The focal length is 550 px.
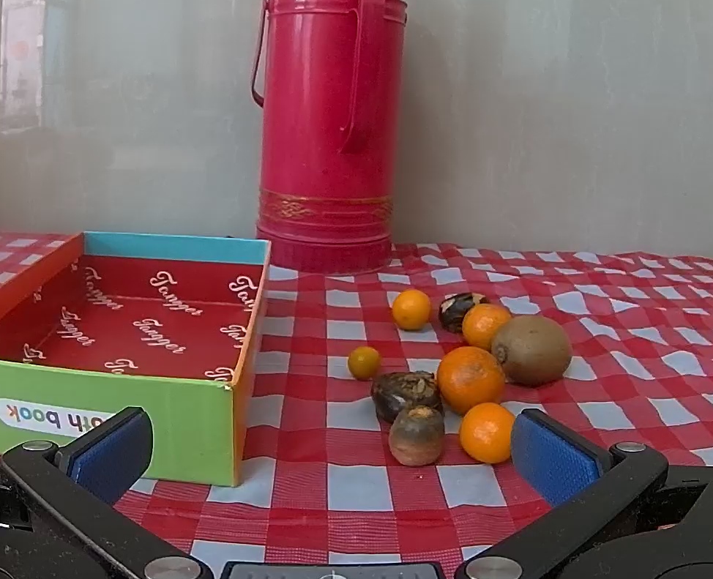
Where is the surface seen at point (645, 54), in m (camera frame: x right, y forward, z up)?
(0.417, 0.652, 0.333)

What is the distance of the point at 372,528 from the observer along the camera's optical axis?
0.744ft

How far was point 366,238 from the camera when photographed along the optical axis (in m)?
0.566

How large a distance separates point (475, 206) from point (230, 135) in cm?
33.1

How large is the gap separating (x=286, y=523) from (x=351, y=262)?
0.362 metres

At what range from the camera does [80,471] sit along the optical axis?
0.302ft

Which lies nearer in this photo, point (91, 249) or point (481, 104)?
point (91, 249)

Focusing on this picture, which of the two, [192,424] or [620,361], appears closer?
[192,424]

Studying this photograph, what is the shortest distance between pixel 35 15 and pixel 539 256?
0.757m

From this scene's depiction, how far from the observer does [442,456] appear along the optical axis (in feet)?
0.929

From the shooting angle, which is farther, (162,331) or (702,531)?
(162,331)

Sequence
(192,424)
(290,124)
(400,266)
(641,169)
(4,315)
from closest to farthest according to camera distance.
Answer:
(192,424) → (4,315) → (290,124) → (400,266) → (641,169)

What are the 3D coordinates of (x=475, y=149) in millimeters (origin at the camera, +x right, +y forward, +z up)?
(156, 684, 181)

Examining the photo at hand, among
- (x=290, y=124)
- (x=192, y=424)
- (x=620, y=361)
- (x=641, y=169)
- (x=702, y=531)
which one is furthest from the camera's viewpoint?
(x=641, y=169)

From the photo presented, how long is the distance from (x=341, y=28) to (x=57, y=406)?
1.361 ft

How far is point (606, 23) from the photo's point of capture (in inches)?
25.08

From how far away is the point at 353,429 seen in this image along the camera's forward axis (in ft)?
0.996

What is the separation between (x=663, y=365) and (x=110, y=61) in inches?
27.89

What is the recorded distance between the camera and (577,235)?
729mm

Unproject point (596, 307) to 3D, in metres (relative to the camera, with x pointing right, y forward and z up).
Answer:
(0.237, 0.502, -0.019)

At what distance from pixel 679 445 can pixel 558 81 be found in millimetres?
531

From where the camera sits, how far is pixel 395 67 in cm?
52.9

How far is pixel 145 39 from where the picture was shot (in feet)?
2.001
